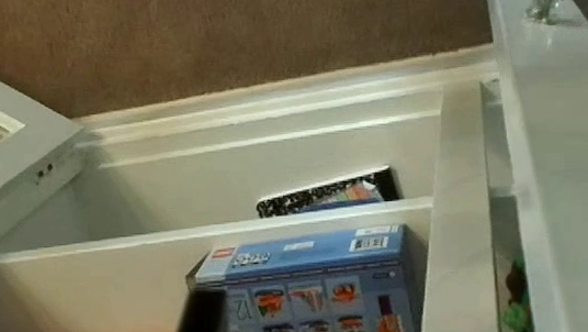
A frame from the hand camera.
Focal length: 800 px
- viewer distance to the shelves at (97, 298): 84 centimeters
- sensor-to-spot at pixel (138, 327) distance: 84 centimeters
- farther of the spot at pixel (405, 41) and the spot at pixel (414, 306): the spot at pixel (405, 41)
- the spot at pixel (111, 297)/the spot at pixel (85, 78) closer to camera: the spot at pixel (111, 297)
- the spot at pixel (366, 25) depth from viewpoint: 110 centimeters
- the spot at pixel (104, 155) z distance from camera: 112 centimeters
